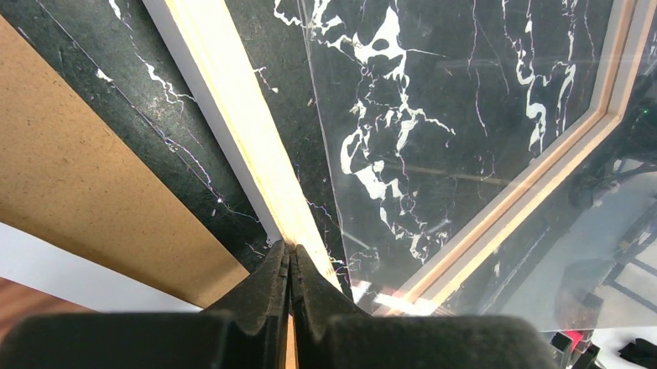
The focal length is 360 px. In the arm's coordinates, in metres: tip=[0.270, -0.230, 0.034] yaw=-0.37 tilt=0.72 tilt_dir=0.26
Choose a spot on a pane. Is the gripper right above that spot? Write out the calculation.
Pane: at (456, 80)
Where the gripper would land: (269, 231)
Error right in the picture ≈ 0.123 m
Error up in the picture ≈ 0.054 m
Picture right, in the arm's axes = (cos(yaw), sin(yaw)) = (cos(-0.37), sin(-0.37)) = (0.932, -0.362)
Picture up, in the arm's axes = (-sin(yaw), cos(yaw)) = (0.362, 0.932)
Move = error right × picture right + error up × picture up = 0.123 × (0.932, -0.362) + 0.054 × (0.362, 0.932) = (0.134, 0.006) m
Target = tip + move = (0.270, -0.230) + (0.134, 0.006) = (0.404, -0.224) m
Distance to move = √(0.134² + 0.006²) = 0.134 m
Lined up (within 0.02 m)? 0.134 ≥ 0.02, so no
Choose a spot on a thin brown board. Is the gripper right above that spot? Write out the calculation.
Thin brown board: at (45, 172)
Where the gripper would land: (269, 231)
Error right in the picture ≈ -0.073 m
Error up in the picture ≈ 0.046 m
Picture right, in the arm's axes = (cos(yaw), sin(yaw)) = (cos(-0.37), sin(-0.37)) = (0.932, -0.362)
Picture up, in the arm's axes = (-sin(yaw), cos(yaw)) = (0.362, 0.932)
Move = error right × picture right + error up × picture up = -0.073 × (0.932, -0.362) + 0.046 × (0.362, 0.932) = (-0.051, 0.069) m
Target = tip + move = (0.270, -0.230) + (-0.051, 0.069) = (0.219, -0.161) m
Distance to move = √((-0.051)² + 0.069²) = 0.086 m
Lined up (within 0.02 m)? 0.086 ≥ 0.02, so no
